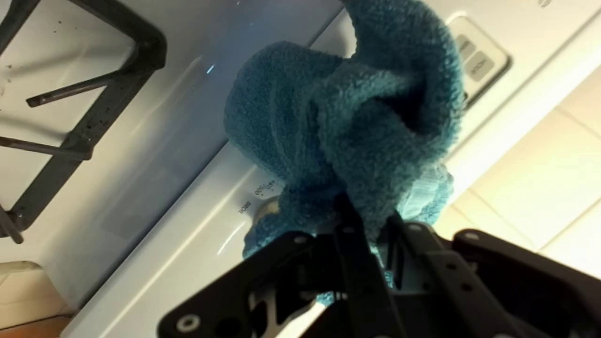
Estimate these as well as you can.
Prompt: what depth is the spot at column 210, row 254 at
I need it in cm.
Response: 30.9 centimeters

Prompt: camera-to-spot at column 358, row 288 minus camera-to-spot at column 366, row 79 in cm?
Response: -4.2 centimeters

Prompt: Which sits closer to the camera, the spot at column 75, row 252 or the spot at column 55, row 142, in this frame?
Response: The spot at column 55, row 142

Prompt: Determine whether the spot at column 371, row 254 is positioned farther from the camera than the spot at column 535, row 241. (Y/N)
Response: N

